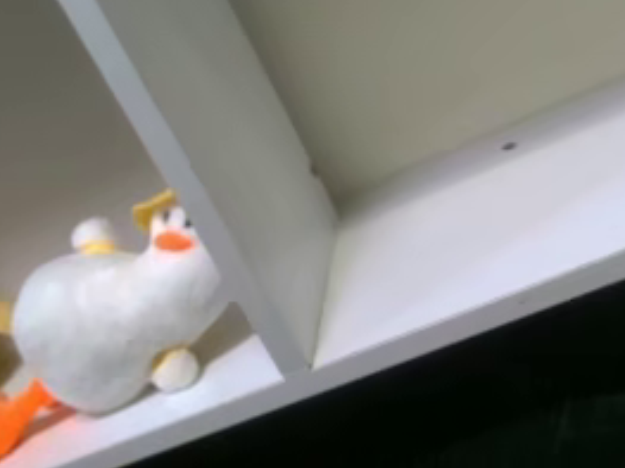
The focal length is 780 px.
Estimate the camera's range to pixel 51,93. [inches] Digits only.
17.9
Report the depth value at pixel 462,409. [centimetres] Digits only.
39.9
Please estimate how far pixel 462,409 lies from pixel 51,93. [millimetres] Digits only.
287
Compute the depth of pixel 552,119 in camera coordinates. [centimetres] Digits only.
45.3
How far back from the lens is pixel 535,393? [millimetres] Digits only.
382
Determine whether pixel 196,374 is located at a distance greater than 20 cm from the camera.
yes
